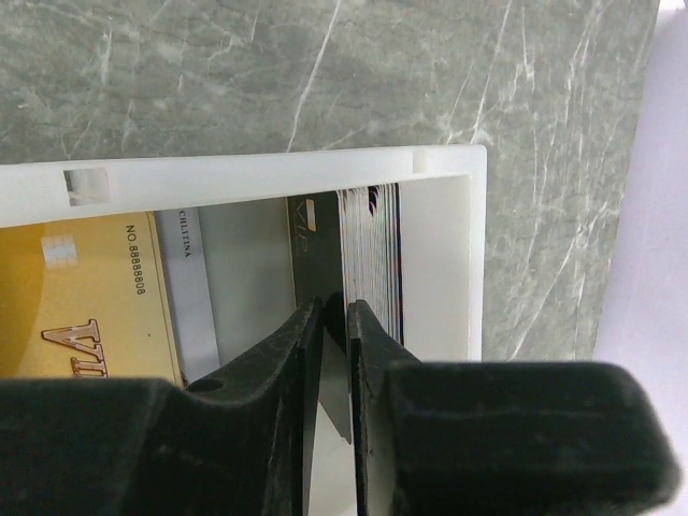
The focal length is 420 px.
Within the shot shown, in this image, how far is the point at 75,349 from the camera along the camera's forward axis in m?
0.145

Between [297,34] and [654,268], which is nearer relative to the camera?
[297,34]

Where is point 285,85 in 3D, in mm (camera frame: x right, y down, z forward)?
(-29, -74, 183)

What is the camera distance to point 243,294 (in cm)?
18.6

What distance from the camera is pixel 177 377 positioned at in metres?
0.170

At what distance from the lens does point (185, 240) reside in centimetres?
16.6

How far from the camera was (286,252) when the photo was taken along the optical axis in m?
0.195

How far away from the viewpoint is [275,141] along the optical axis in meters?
0.185

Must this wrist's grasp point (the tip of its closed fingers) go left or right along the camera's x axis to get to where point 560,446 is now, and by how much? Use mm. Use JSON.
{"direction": "right", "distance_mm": 18}

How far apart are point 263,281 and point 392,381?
162 mm

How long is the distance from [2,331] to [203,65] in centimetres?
11.5

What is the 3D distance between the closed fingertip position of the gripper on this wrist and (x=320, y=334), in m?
0.014

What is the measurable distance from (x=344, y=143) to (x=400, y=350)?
0.448 feet

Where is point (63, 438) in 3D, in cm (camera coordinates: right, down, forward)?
(-2.2, 1.4, 3.1)

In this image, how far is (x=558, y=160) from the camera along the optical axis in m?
0.337

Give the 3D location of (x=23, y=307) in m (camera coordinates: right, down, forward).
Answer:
(-0.105, 0.017, 0.134)

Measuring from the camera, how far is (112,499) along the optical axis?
0.096ft

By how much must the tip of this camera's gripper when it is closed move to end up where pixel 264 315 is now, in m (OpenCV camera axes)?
(-0.037, 0.011, 0.045)

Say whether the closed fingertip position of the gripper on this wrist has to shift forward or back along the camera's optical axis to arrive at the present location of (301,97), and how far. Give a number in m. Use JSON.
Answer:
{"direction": "forward", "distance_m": 0.040}

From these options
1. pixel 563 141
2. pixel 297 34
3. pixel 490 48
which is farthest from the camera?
pixel 563 141

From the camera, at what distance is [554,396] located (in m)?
0.033

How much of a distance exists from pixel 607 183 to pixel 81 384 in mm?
462

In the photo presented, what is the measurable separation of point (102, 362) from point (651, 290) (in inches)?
20.27

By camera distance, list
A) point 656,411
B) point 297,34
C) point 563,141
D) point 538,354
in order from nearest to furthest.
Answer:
point 297,34 < point 563,141 < point 538,354 < point 656,411

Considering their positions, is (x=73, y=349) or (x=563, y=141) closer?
(x=73, y=349)

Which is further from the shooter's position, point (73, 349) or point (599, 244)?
point (599, 244)

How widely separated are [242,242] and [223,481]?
13.8 cm
